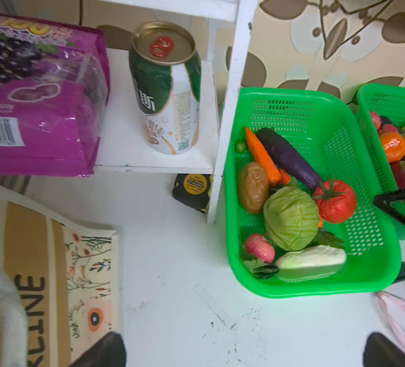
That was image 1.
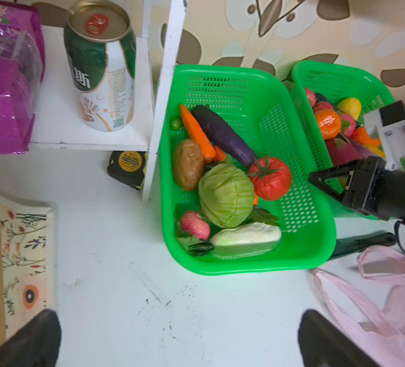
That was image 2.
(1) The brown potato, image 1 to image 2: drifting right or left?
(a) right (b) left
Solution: (b) left
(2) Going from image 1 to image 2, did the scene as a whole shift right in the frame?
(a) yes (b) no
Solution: (b) no
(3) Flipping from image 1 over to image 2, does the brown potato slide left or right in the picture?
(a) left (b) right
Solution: (a) left
